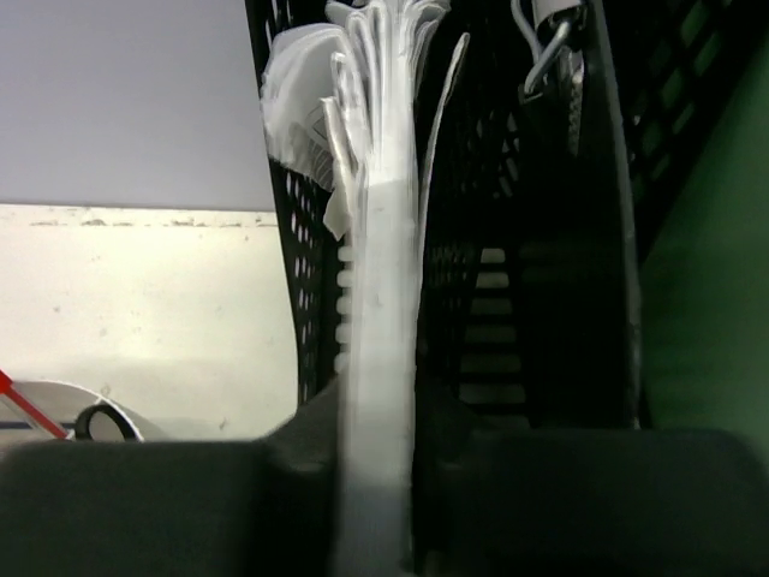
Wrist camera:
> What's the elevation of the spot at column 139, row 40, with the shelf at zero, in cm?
Relative to the shelf, the height of the spot at column 139, row 40 is 15.6 centimeters.
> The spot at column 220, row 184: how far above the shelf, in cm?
The spot at column 220, row 184 is 3.4 centimeters above the shelf.
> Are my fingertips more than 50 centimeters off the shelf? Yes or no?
no
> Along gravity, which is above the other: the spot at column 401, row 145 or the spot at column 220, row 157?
Of the spot at column 401, row 145 and the spot at column 220, row 157, the spot at column 401, row 145 is higher.
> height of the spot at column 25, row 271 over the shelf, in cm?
Relative to the shelf, the height of the spot at column 25, row 271 is 0.0 centimeters.
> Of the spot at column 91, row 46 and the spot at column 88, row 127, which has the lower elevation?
The one that's lower is the spot at column 88, row 127.
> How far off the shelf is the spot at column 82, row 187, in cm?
Relative to the shelf, the height of the spot at column 82, row 187 is 2.3 centimeters.
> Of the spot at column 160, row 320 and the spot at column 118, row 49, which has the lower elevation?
Of the spot at column 160, row 320 and the spot at column 118, row 49, the spot at column 160, row 320 is lower.
